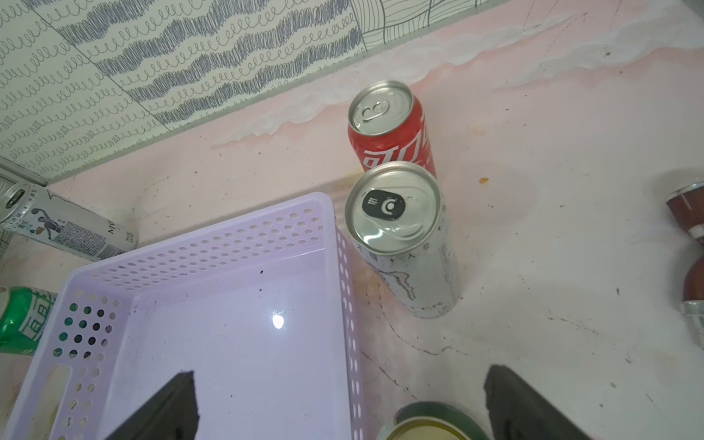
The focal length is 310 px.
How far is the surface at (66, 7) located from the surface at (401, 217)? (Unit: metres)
Approximately 0.558 meters.

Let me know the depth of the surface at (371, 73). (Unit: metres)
The camera is 0.446 meters from the surface at (371, 73).

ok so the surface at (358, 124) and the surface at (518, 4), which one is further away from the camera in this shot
The surface at (518, 4).

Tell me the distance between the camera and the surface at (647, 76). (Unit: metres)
The camera is 0.307 meters from the surface at (647, 76).

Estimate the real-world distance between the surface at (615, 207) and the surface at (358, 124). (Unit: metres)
Roughly 0.225 meters in a straight line.

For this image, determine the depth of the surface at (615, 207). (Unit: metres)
0.269 meters from the camera.

